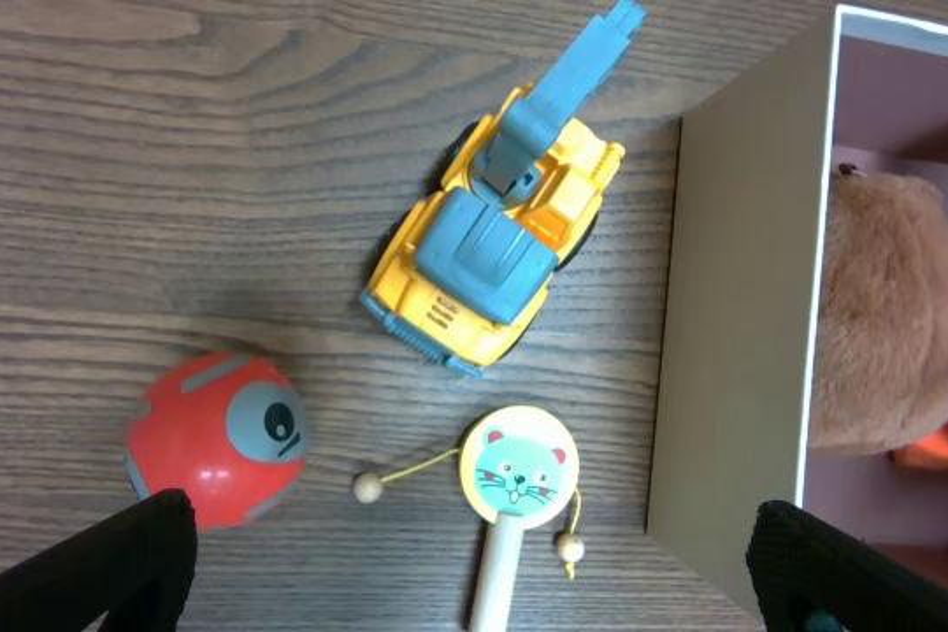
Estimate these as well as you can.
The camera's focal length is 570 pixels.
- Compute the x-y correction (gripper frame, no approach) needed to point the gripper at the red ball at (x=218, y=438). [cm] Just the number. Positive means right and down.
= (-7.7, 3.7)
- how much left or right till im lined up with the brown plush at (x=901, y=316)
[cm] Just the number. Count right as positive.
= 13.9
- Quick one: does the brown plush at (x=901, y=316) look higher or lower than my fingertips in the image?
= higher
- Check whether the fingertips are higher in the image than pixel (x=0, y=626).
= yes
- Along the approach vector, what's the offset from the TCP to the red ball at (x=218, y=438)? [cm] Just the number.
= 6.8
